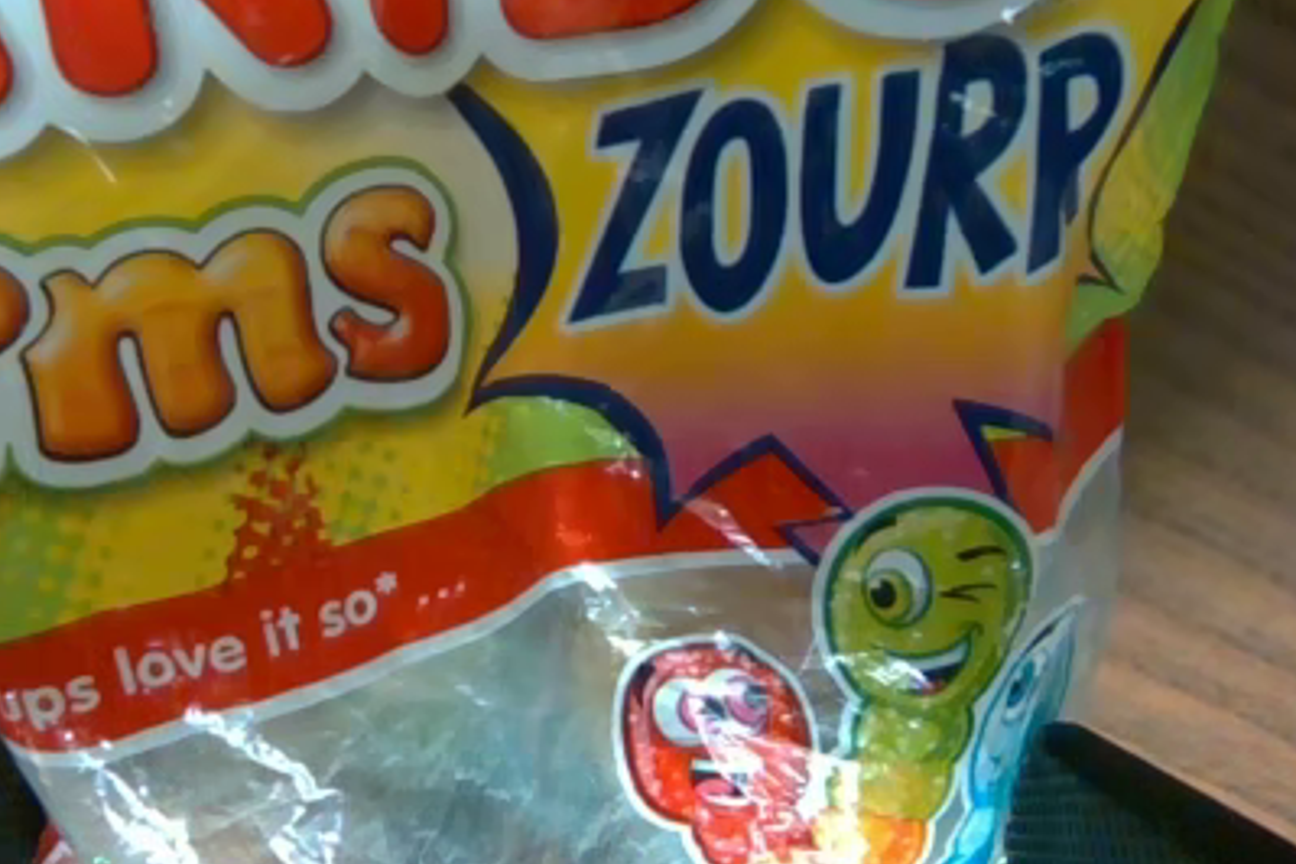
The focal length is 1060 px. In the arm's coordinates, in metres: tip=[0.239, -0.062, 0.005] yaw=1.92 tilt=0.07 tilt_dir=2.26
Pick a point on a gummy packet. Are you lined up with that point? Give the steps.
Gummy packet: at (329, 274)
Where the gripper would land: (504, 777)
Offset right in the image ≈ -0.011 m
Offset up in the image ≈ 0.051 m
Image right, in the arm's axes = (cos(yaw), sin(yaw)) = (cos(1.92), sin(1.92)) = (-0.342, 0.940)
Image up, in the arm's axes = (-sin(yaw), cos(yaw)) = (-0.940, -0.342)
Move = offset right × image right + offset up × image up = -0.011 × (-0.342, 0.940) + 0.051 × (-0.940, -0.342) = (-0.044, -0.028) m
Goal = tip + move = (0.239, -0.062) + (-0.044, -0.028) = (0.195, -0.090) m
Distance to move = √((-0.044)² + (-0.028)²) = 0.052 m
Lined up (within 0.02 m)? 0.052 ≥ 0.02, so no
